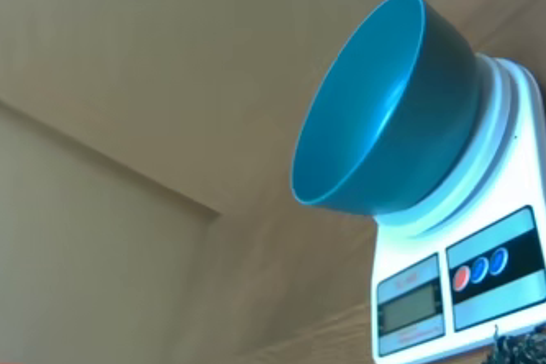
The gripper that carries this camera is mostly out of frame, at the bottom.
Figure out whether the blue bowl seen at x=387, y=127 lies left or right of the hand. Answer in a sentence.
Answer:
To grasp the blue bowl seen at x=387, y=127, the jaws have to slide right.
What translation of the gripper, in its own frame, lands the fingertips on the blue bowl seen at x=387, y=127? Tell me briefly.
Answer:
It's 3.6 in right, 1.4 in down and 8.6 in forward.
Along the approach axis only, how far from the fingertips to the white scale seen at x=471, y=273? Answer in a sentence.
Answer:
Projected onto the approach axis, the distance from the fingertips to the white scale seen at x=471, y=273 comes to 7.5 in.
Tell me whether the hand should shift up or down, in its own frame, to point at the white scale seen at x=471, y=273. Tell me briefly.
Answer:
Go down.
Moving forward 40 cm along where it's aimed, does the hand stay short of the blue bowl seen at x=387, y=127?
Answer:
no
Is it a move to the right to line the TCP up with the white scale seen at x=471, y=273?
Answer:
yes
